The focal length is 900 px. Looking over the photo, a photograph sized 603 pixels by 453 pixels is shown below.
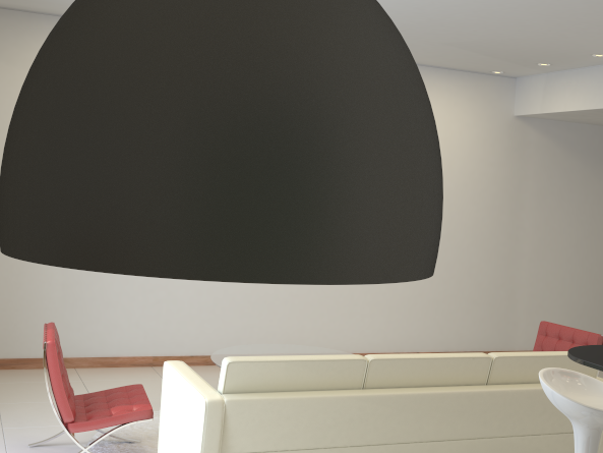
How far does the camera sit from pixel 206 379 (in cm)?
833

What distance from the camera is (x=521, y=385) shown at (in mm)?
5184

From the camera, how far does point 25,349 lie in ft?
27.4

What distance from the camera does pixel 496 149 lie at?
9.93 meters

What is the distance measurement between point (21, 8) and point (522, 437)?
18.5ft

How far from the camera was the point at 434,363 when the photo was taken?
16.3 feet

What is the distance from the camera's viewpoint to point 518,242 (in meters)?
10.1

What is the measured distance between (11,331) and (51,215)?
7.67 metres

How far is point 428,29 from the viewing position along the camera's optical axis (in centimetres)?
744

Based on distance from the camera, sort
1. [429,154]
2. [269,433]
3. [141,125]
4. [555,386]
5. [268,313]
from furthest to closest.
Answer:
1. [268,313]
2. [269,433]
3. [555,386]
4. [429,154]
5. [141,125]

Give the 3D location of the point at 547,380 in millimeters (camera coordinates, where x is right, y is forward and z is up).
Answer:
(1170, 4234, -730)

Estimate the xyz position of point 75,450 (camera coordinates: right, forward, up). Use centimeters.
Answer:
(-145, 602, -145)

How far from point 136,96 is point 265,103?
140 mm

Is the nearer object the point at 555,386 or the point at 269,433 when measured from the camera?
the point at 555,386

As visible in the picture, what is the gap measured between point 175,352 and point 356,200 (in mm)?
8002

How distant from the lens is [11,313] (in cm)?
828

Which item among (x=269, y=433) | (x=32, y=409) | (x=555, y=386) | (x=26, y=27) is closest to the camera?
(x=555, y=386)

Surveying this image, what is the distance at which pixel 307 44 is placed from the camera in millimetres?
1020

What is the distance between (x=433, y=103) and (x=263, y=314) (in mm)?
2889

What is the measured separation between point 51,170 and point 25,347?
7.72m

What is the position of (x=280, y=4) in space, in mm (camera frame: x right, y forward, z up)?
(-24, 1033, 255)

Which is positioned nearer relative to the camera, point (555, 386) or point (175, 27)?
point (175, 27)
